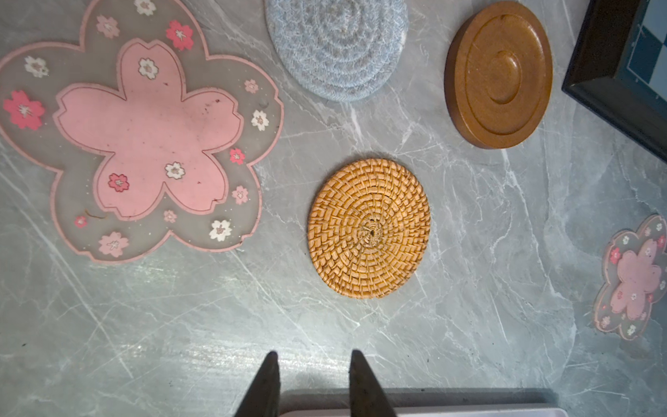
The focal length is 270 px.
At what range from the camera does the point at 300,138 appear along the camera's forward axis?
0.19m

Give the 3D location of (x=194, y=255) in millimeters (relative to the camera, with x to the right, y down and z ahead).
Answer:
(-95, 30, 177)

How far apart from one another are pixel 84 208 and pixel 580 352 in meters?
0.52

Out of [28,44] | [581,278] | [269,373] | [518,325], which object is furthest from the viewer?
[581,278]

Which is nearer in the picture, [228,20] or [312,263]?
[228,20]

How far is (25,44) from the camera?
134mm

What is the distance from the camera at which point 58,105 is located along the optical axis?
5.57 inches

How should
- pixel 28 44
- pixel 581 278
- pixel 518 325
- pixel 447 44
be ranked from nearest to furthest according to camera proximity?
pixel 28 44 < pixel 447 44 < pixel 518 325 < pixel 581 278

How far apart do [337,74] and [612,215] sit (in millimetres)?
364

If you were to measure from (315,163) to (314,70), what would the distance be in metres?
0.06

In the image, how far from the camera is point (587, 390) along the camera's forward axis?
1.206ft

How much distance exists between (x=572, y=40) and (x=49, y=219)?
44.2 cm

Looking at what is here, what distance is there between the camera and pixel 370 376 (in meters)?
0.08

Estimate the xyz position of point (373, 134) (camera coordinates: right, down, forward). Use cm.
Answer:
(3.0, -5.4, 21.4)

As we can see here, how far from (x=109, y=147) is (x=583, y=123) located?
0.42 meters

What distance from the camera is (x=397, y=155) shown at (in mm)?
224

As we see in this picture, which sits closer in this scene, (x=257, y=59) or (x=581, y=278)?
(x=257, y=59)

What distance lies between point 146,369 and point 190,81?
0.597ft

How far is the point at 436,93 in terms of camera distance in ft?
0.76

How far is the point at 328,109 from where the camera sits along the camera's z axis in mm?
198

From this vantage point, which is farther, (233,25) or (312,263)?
(312,263)

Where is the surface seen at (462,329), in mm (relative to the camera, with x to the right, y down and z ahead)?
(127, 113, 275)

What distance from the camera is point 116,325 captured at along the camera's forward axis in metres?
0.17
